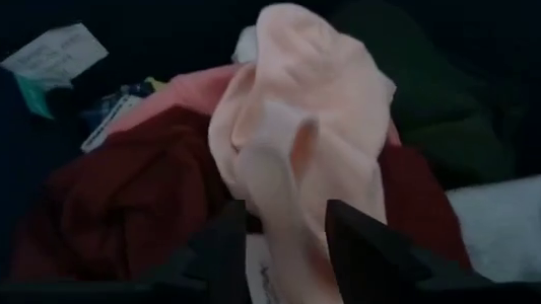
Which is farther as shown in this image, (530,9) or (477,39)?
(477,39)

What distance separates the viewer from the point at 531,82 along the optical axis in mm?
213

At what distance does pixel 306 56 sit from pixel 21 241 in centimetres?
14.6

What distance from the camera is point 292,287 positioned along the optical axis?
11.3 cm

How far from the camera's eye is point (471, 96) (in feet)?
0.64

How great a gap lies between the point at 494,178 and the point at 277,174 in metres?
0.13

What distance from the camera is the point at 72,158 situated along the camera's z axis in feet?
0.67

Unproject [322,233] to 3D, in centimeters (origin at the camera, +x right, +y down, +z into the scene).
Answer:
(1.8, 2.8, 11.4)

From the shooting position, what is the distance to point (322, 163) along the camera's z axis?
12.1cm

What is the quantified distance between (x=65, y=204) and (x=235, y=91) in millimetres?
84

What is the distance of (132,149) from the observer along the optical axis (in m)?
0.14

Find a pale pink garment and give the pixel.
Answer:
(309,105)

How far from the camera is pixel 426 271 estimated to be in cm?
6.2

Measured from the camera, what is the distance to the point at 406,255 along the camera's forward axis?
6.8 cm

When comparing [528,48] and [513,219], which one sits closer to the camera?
[513,219]

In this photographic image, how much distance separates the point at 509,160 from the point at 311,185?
12.8 centimetres

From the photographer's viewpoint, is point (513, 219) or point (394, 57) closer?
point (513, 219)

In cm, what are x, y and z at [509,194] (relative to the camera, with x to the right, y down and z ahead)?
(11.1, 2.0, 15.7)
